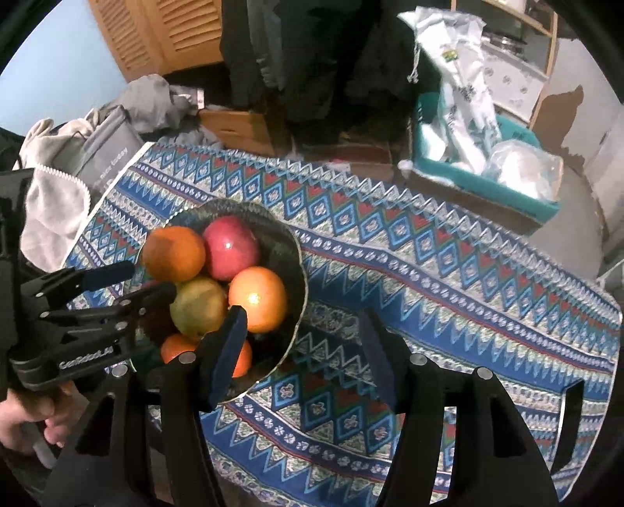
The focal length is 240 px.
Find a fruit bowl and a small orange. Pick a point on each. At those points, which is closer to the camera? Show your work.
Fruit bowl: at (280, 250), depth ≈ 25.9 cm
Small orange: at (256, 288), depth ≈ 21.6 cm
Comparison: 21.6 < 25.9
Closer: small orange
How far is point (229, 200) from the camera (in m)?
0.29
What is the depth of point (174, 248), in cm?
19.7
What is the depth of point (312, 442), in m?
0.17
